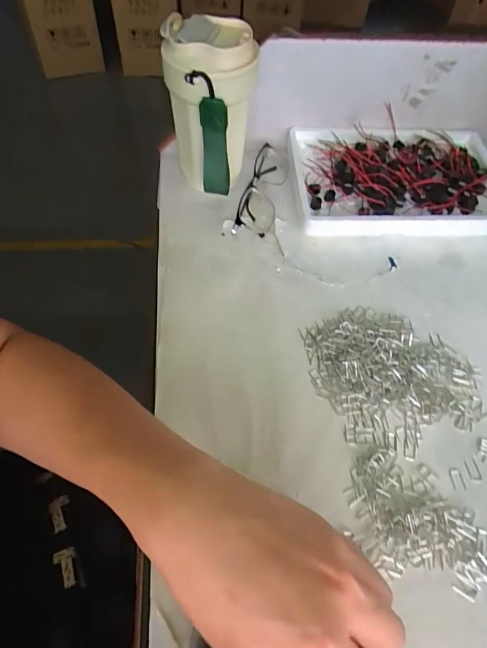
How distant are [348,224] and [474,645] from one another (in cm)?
35.5

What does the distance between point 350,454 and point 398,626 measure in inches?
5.04

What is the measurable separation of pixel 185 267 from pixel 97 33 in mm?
1754

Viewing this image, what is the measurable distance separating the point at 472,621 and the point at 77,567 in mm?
334

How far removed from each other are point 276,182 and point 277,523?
0.382m

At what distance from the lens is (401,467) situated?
0.327 meters

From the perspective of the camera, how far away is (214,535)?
0.200 meters

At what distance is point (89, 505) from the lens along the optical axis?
446mm

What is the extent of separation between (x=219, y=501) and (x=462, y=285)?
0.345 meters

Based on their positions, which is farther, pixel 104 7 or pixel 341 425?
pixel 104 7

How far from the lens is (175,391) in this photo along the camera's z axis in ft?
1.174

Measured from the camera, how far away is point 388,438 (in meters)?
0.340

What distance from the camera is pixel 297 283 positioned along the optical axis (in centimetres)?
42.2

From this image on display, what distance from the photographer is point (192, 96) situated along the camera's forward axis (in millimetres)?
381

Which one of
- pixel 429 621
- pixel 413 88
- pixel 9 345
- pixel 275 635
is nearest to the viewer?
pixel 275 635

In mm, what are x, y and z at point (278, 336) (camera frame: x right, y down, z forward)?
(32, 11, 386)

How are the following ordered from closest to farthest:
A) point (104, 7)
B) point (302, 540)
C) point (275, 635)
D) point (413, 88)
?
point (275, 635) → point (302, 540) → point (413, 88) → point (104, 7)

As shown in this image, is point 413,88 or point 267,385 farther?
point 413,88

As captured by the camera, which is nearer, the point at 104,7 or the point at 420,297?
the point at 420,297

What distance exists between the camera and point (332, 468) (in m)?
0.324

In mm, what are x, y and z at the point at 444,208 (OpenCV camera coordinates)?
(217, -125, 461)

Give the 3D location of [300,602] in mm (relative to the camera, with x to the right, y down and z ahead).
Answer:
(25, 121, 186)

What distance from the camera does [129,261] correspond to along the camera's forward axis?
1422 mm
